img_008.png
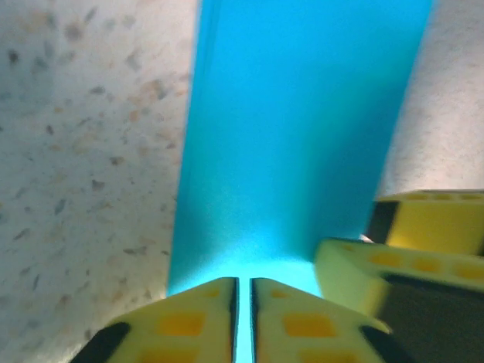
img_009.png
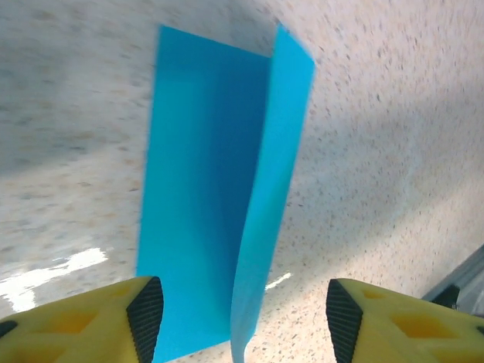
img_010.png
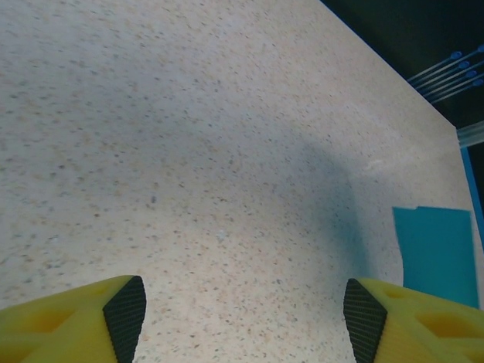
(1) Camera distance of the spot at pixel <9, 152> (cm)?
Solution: 17.9 centimeters
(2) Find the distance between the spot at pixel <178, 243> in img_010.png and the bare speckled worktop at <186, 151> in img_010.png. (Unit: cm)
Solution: 7.8 centimeters
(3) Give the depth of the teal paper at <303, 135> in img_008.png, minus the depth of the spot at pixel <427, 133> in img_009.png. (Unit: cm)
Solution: -18.4 centimeters
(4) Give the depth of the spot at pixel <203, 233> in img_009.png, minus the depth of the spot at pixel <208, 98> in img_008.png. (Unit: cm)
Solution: 9.2 centimeters
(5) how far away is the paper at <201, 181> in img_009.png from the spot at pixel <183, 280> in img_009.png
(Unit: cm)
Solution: 6.1 centimeters
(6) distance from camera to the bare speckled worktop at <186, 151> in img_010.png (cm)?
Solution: 25.5 centimeters
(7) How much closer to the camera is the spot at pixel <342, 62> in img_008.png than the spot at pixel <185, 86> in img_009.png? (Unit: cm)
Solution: 3.5 centimeters
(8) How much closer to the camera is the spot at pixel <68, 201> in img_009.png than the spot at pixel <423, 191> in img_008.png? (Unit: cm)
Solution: 3.3 centimeters
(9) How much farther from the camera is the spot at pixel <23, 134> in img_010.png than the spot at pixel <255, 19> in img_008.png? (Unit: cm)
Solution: 10.2 centimeters
